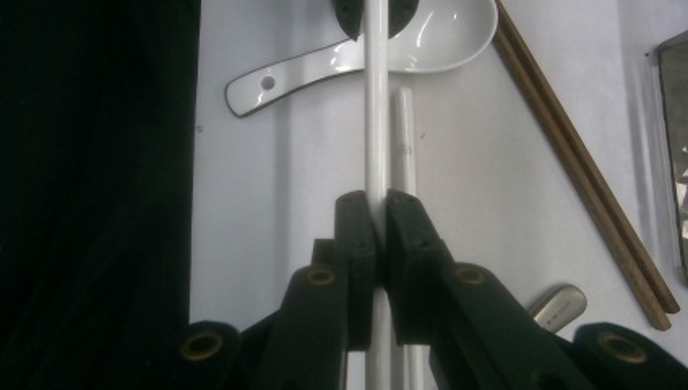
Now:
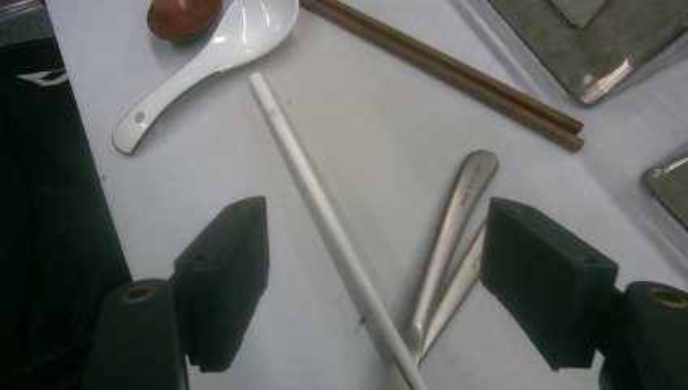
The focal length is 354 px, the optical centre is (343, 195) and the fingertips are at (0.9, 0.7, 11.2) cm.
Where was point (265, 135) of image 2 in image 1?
[385, 168]
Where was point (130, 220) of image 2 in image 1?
[212, 190]
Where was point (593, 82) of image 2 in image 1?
out of view
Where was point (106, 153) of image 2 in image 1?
[212, 101]
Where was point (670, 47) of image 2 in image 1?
out of view
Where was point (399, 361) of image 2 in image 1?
out of view
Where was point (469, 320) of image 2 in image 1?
out of view
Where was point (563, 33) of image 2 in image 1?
out of view
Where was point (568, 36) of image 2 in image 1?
out of view
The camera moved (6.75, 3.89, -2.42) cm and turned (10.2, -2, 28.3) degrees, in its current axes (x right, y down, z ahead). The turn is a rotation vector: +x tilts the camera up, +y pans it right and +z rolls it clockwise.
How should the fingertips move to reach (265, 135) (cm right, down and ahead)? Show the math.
Same point in image 1: (385, 168)
Lens distortion: small
Without the rotation = (385, 168) rotated by (-10.2, 2, -28.3) degrees = (394, 209)
Shift in x = 394 − 265 = 129 px
Pixels from centre = 394 − 343 = 51 px
Depth = (focal length × move right − pixels from centre × move ahead) ÷ shift = (354 × 6.75 − 51 × (-2.42)) ÷ 129 = (2389.5 − (-123.42)) ÷ 129 = 2512.92 ÷ 129 = 19.5 cm
Right of the camera = (x − centre x) × depth ÷ focal length = (265 − 343) × 19.5 ÷ 354 = -4.3 cm
Down from the camera = (y − centre y) × depth ÷ focal length = (135 − 195) × 19.5 ÷ 354 = -3.3 cm
From the fingertips = (right, down, depth) − fingertips = (-4.3, -3.3, 19.5) − (0.9, 0.7, 11.2) = (-5.2, -4.0, 8.3) cm
Between the fingers? no
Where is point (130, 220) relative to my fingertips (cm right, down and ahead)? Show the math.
Same point in image 1: (212, 190)
Lens distortion: small
Without the rotation = (212, 190) rotated by (-10.2, 2, -28.3) degrees = (251, 312)
Shift in x = 251 − 130 = 121 px
Pixels from centre = 251 − 343 = -92 px
Depth = (focal length × move right − pixels from centre × move ahead) ÷ shift = (354 × 6.75 − (-92) × (-2.42)) ÷ 121 = (2389.5 − 222.64) ÷ 121 = 2166.86 ÷ 121 = 17.9 cm
Right of the camera = (x − centre x) × depth ÷ focal length = (130 − 343) × 17.9 ÷ 354 = -10.8 cm
Down from the camera = (y − centre y) × depth ÷ focal length = (220 − 195) × 17.9 ÷ 354 = 1.3 cm
From the fingertips = (right, down, depth) − fingertips = (-10.8, 1.3, 17.9) − (0.9, 0.7, 11.2) = (-11.7, 0.6, 6.7) cm
Between the fingers? no
